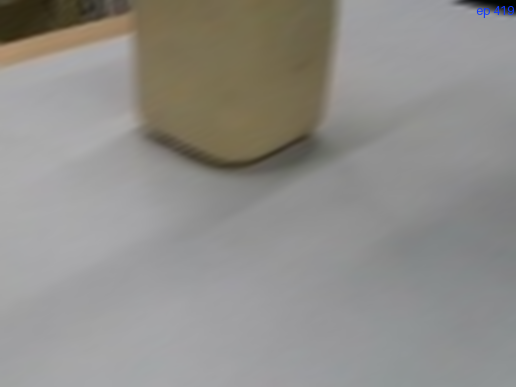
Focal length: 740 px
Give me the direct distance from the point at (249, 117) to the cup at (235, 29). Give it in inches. 1.8 inches
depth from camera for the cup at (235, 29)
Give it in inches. 12.9 inches
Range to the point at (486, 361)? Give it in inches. 10.4 inches
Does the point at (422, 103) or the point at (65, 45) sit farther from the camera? the point at (65, 45)
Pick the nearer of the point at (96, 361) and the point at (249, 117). the point at (96, 361)
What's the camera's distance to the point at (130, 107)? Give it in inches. 16.9 inches
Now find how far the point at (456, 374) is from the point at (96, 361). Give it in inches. 4.7 inches
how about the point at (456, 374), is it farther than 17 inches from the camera no
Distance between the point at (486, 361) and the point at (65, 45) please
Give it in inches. 16.3 inches
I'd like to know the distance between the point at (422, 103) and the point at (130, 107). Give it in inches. 6.9 inches
